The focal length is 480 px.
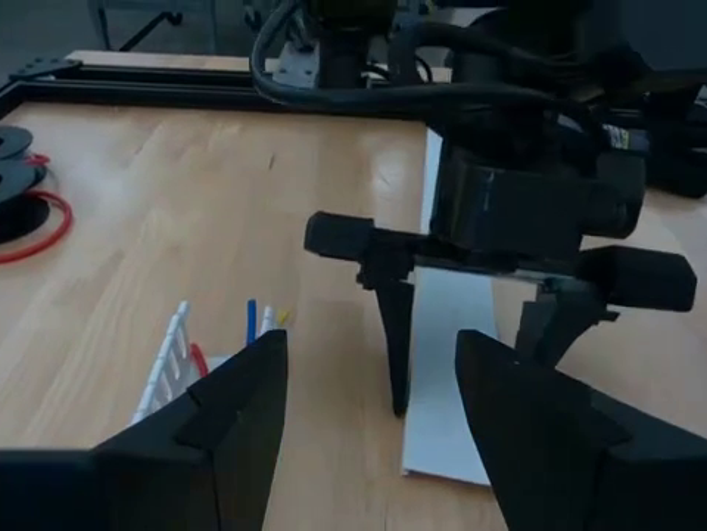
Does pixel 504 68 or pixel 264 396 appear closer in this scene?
pixel 264 396

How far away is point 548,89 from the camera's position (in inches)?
7.95

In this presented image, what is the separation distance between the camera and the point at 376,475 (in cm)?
23.0

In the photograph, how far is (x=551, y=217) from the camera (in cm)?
19.4

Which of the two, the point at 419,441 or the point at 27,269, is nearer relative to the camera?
the point at 419,441

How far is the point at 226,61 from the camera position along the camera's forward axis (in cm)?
62.6

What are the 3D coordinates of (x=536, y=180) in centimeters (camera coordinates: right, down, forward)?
(7.2, -3.3, 19.0)

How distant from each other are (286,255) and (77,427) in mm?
172

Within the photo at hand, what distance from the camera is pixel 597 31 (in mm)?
181

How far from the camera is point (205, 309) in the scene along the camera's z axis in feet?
1.00

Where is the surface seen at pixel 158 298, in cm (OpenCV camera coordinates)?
(-12.9, 2.2, 30.9)

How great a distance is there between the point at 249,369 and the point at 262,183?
35.8 centimetres

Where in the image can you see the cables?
(252, 322)

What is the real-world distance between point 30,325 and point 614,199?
324 mm

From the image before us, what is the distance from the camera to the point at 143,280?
32.0 cm

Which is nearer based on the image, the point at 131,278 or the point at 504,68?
the point at 504,68

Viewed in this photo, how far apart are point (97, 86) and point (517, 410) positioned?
1.924ft

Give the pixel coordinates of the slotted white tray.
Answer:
(165, 363)

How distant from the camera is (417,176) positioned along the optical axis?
44.9 cm
